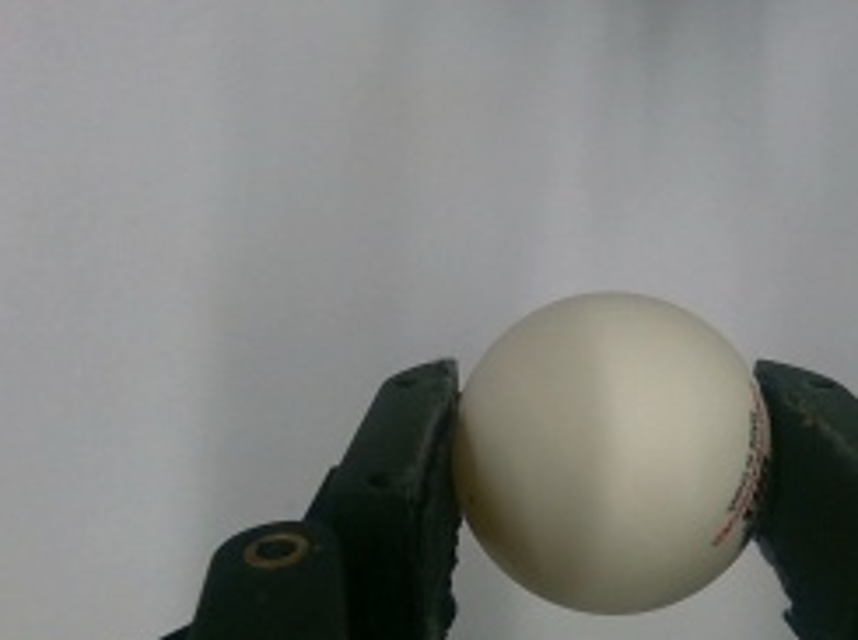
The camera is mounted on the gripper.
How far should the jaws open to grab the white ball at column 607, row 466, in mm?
Probably around 32 mm.
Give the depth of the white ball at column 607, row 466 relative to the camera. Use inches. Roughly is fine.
I'd say 3 in.
